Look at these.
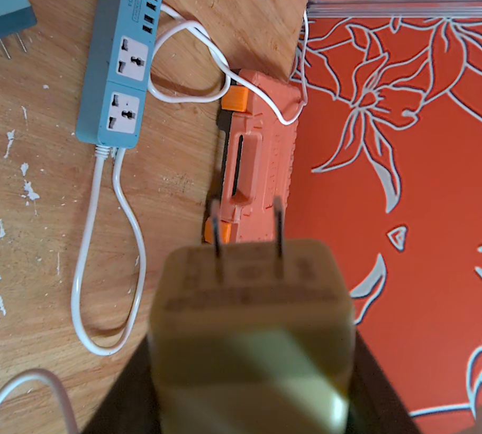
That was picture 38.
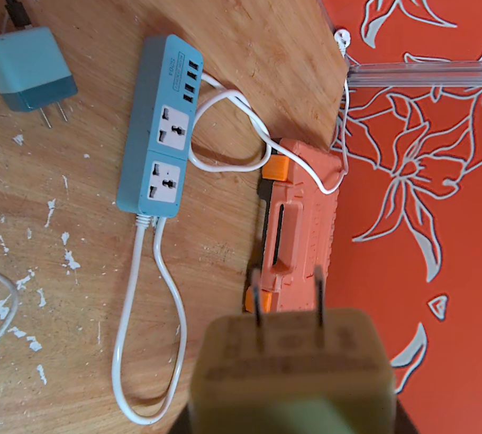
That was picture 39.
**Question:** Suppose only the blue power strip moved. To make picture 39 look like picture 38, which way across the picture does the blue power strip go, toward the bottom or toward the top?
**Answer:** toward the top

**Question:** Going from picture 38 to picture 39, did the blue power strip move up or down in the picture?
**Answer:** down

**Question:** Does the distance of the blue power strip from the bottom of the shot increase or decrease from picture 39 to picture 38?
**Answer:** increase

